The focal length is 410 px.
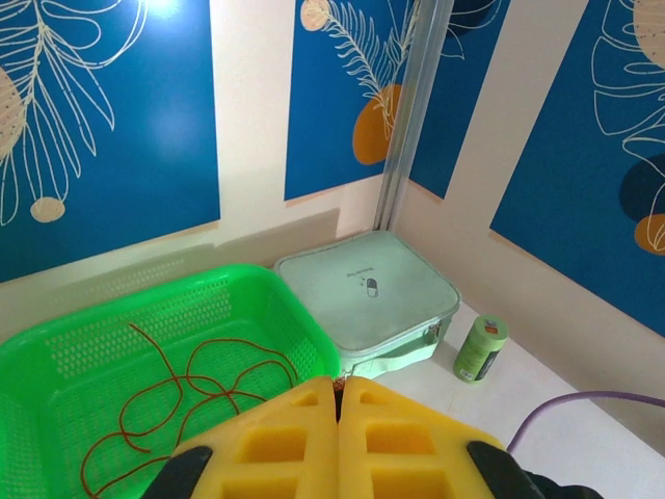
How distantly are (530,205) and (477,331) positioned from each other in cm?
25.1

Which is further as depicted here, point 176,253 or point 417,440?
point 176,253

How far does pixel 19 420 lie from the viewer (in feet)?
1.504

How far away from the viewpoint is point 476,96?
2.298ft

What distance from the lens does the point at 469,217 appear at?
2.583 ft

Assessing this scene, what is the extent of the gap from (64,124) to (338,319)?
0.416 meters

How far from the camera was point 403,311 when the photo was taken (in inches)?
24.36

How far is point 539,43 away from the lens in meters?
0.597

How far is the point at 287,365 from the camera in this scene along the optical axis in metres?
0.608

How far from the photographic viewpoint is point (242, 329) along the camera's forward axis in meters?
0.655

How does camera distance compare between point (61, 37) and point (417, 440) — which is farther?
point (61, 37)

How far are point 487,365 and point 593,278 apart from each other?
223 mm

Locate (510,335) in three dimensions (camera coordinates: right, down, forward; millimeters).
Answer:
(341, 166, 781)

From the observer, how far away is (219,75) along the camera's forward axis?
542mm

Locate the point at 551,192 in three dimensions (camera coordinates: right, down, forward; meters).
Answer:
(0.350, -0.090, 0.652)

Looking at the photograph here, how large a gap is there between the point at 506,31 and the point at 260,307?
0.576 meters

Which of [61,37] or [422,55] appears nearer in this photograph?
[61,37]

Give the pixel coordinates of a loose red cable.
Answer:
(197, 387)
